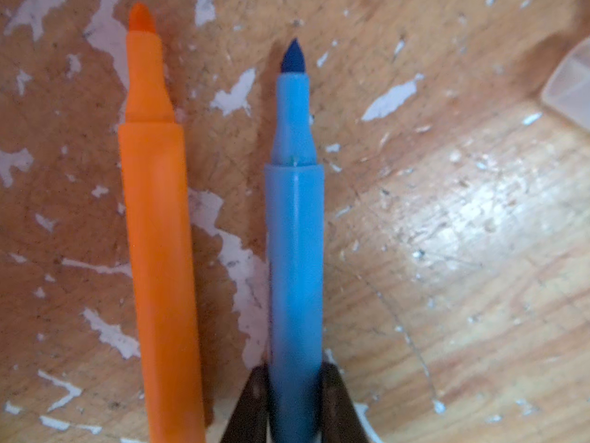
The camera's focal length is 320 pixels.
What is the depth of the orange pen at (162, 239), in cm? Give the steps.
Physical size ≈ 1.6 cm
Edge pixels: (128, 242), (191, 238)
Size in the image = √((191 − 128)² + (242 − 238)²) = 63 px
Distance = focal length × physical size ÷ size in the image = 320 × 1.6 ÷ 63 = 8.1 cm
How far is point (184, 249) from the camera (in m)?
0.085
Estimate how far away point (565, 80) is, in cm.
7.2
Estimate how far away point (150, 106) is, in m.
0.077
